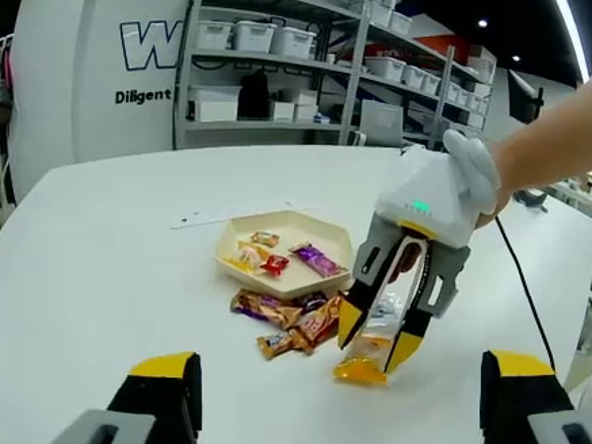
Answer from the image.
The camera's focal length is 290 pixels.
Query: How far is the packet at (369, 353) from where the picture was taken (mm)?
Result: Its depth is about 262mm.
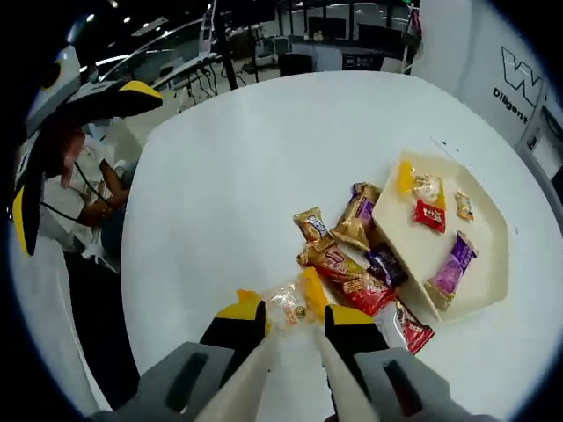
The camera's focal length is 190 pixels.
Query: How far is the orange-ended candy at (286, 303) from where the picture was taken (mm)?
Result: Its depth is about 145mm.
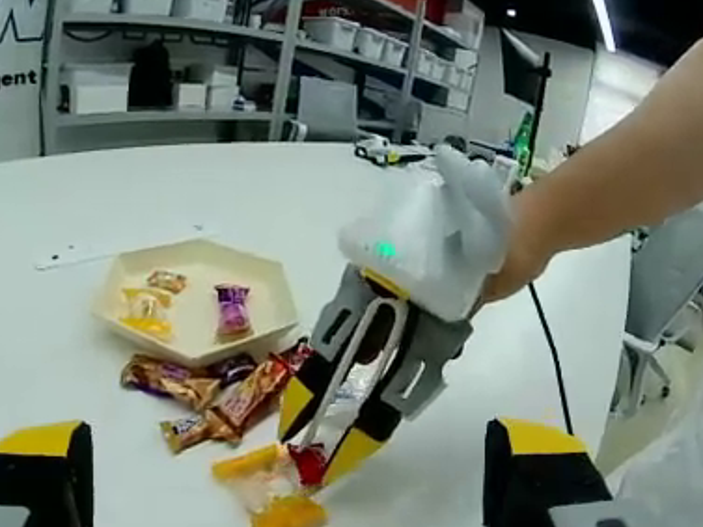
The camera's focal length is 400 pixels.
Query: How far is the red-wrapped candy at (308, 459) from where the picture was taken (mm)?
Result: Its depth is about 254mm.
